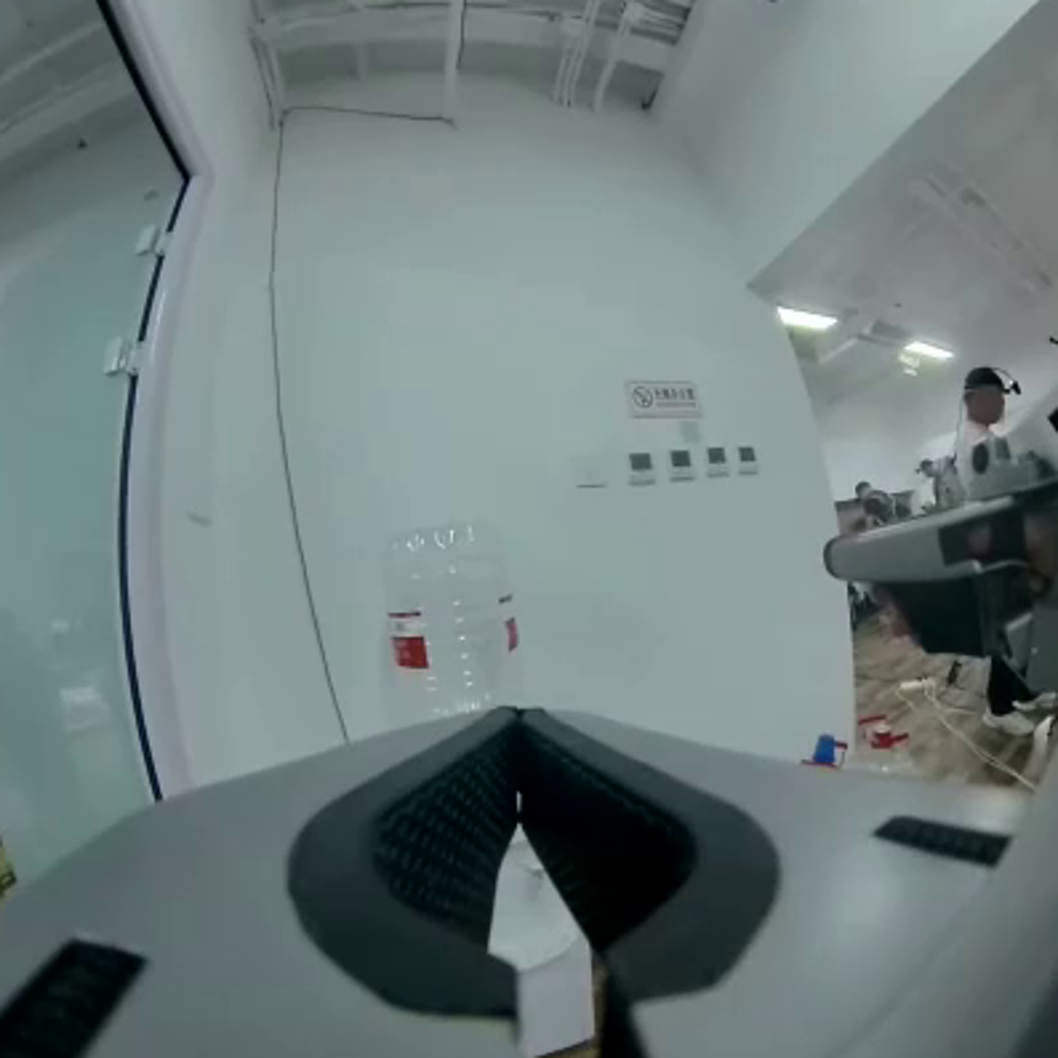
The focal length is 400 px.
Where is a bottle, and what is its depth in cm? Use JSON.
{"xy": [449, 622], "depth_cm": 66.7}
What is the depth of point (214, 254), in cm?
87.0
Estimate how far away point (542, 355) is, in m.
1.106
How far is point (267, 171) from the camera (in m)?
1.066
